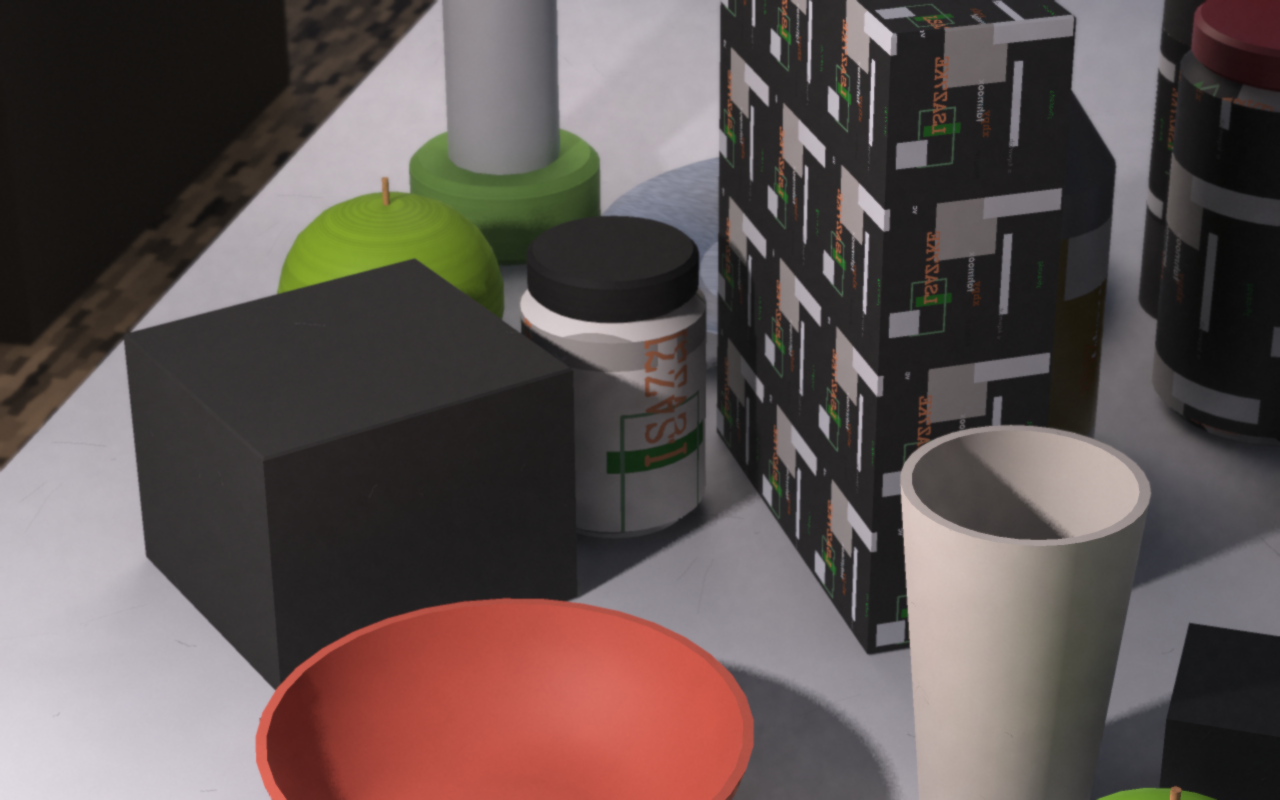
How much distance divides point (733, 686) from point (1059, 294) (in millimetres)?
219

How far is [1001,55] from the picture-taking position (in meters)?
0.77

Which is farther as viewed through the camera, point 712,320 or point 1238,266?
point 712,320

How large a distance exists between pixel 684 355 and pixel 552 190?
0.23 m

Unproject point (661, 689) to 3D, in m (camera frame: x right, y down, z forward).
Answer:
(0.006, 0.084, 0.791)

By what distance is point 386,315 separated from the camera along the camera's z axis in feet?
2.89

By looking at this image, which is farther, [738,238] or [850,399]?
[738,238]

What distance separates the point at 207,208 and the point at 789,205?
1905mm

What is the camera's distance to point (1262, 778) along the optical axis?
0.73 metres

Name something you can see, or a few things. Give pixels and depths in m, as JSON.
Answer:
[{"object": "jar", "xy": [626, 365], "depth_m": 0.883}]

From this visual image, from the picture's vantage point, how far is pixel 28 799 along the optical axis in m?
0.79

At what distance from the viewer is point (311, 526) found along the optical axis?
0.81 m

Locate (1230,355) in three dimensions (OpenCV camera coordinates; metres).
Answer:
(0.208, -0.016, 0.959)

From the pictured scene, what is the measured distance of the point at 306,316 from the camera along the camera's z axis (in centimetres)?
88.0

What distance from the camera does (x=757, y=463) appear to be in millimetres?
940

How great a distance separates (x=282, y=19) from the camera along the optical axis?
2959 millimetres

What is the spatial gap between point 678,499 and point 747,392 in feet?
0.17

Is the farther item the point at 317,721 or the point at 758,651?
the point at 758,651
